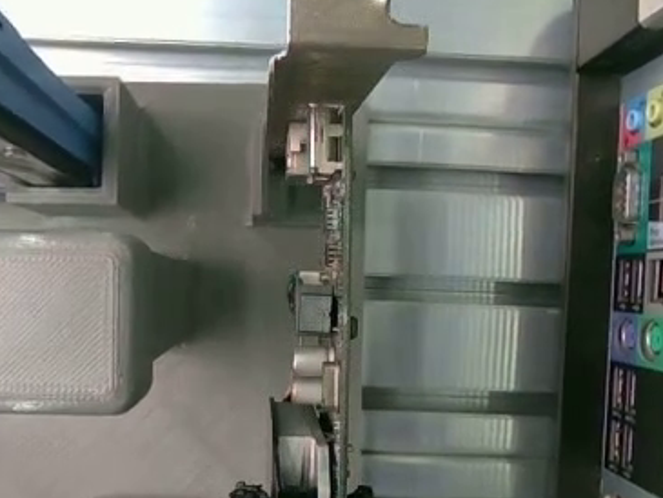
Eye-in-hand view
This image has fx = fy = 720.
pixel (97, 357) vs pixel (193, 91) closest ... pixel (97, 357)
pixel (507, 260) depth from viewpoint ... 26.5 cm
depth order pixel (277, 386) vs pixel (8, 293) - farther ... pixel (277, 386)
